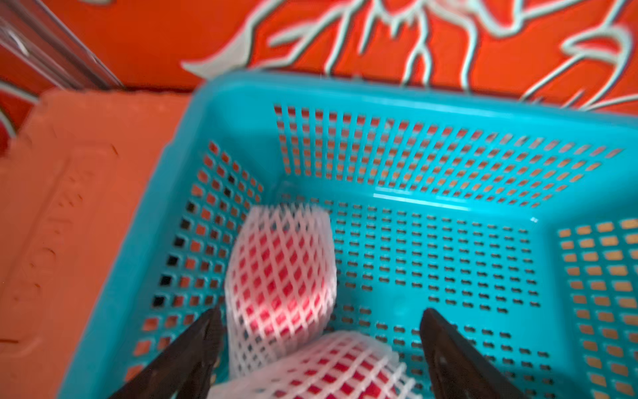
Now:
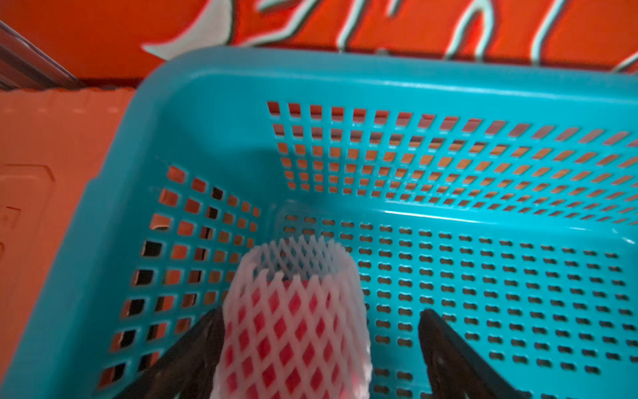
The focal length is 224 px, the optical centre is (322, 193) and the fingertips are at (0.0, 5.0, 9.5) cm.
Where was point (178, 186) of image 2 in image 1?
[209, 168]
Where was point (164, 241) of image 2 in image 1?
[198, 203]
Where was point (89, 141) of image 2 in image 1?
[143, 131]
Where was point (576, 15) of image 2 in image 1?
[486, 58]
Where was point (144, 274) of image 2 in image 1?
[185, 222]
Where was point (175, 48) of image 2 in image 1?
[207, 67]
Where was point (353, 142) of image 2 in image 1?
[343, 138]
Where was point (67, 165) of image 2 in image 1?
[127, 145]
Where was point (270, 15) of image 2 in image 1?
[277, 48]
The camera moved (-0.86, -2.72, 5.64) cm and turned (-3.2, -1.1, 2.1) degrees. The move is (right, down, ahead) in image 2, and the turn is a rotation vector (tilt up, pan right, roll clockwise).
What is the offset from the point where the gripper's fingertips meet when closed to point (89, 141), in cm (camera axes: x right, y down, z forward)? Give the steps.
Same point in image 1: (143, 131)
Lens distortion: small
With the camera's turn undone = (143, 131) rotated by (3.2, 1.1, -2.1) degrees = (145, 125)
Disparity in x = 145 - 89 = 56 px
Pixels from centre = 145 - 322 = -177 px
Depth = (focal length · move right - pixels from centre · move ahead) / disparity = (224 · (-0.86) - (-177) · 5.64) / 56 = (-192.64 - (-998.28)) / 56 = 805.64 / 56 = 14.4 cm
Right of the camera ≈ -15.1 cm
Down from the camera ≈ -3.1 cm
From the fingertips = (right, down, depth) - fingertips = (-15.1, -3.1, 14.4) - (0.0, 5.0, 9.5) = (-15.1, -8.1, 4.9) cm
Between the fingers? no
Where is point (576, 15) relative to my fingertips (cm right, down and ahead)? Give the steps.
Same point in image 1: (486, 58)
Lens distortion: small
With the camera's turn undone = (486, 58) rotated by (3.2, 1.1, -2.1) degrees = (493, 32)
Disparity in x = 493 - 576 = -83 px
Pixels from centre = 493 - 322 = 171 px
Depth = (focal length · move right - pixels from centre · move ahead) / disparity = (224 · (-0.86) - 171 · 5.64) / (-83) = (-192.64 - 964.44) / (-83) = -1157.08 / (-83) = 13.9 cm
Right of the camera ≈ 15.9 cm
Down from the camera ≈ -10.4 cm
From the fingertips = (right, down, depth) - fingertips = (15.9, -10.4, 13.9) - (0.0, 5.0, 9.5) = (15.9, -15.4, 4.4) cm
Between the fingers? no
